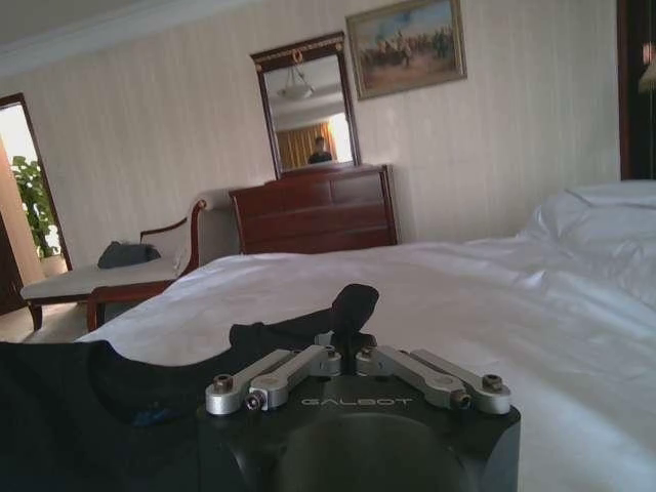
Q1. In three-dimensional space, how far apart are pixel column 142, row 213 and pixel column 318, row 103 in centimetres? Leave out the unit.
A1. 190

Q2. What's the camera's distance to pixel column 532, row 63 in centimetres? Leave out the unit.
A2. 275

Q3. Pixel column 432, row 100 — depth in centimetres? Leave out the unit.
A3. 295

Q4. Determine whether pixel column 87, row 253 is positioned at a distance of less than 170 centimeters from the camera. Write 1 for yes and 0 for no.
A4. 0

